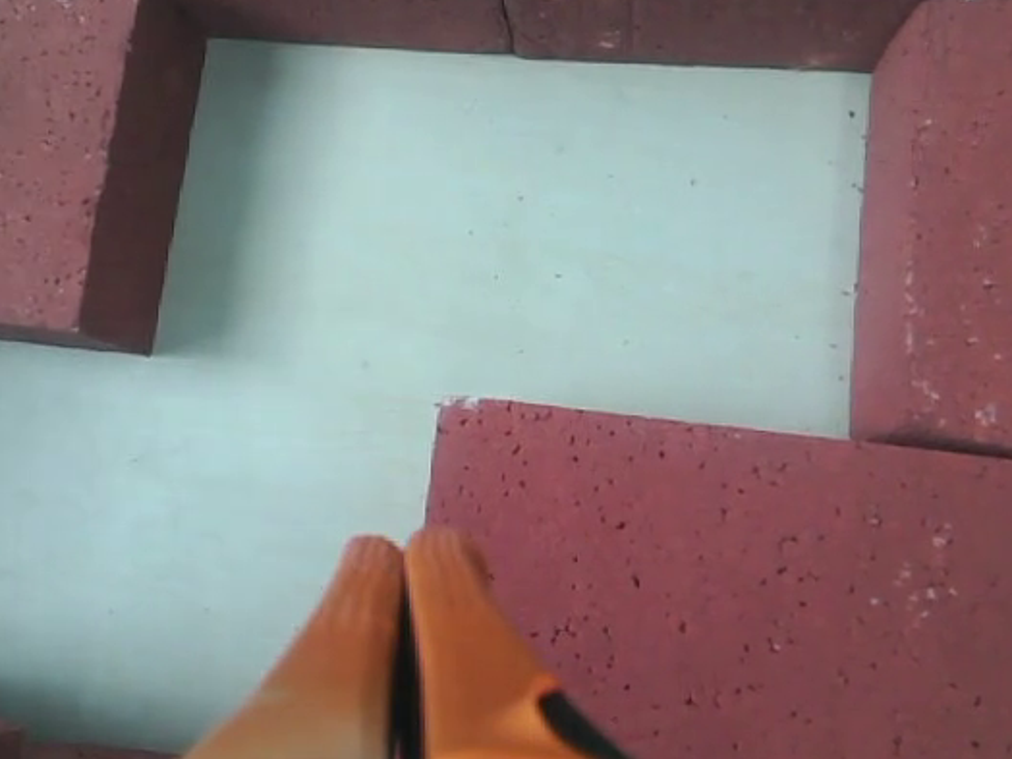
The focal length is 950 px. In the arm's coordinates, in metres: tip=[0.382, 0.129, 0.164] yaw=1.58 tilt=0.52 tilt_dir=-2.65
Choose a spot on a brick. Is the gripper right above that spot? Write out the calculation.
Brick: pixel (790, 618)
Going straight down, the gripper lands at: (529, 528)
Error right in the picture ≈ 0.063 m
Error up in the picture ≈ -0.020 m
Picture right, in the arm's axes = (cos(yaw), sin(yaw)) = (cos(1.58), sin(1.58)) = (-0.009, 1.000)
Picture up, in the arm's axes = (-sin(yaw), cos(yaw)) = (-1.000, -0.009)
Move = error right × picture right + error up × picture up = 0.063 × (-0.009, 1.000) + (-0.020) × (-1.000, -0.009) = (0.019, 0.063) m
Target = tip + move = (0.382, 0.129) + (0.019, 0.063) = (0.401, 0.192) m
Length of the move = √(0.019² + 0.063²) = 0.066 m
Lined up (within 0.02 m)? 0.066 ≥ 0.02, so no
